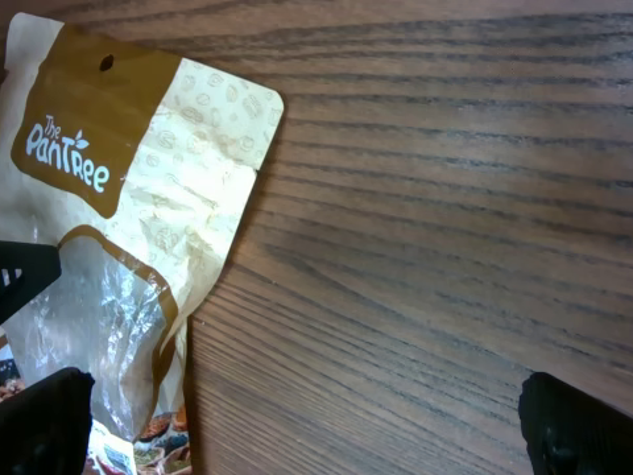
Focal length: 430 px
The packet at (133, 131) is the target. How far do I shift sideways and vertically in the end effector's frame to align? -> left 7cm; up 4cm
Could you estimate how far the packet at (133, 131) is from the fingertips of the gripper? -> 12cm
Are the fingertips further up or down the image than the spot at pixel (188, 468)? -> up
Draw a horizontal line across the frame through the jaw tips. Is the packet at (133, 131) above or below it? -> above
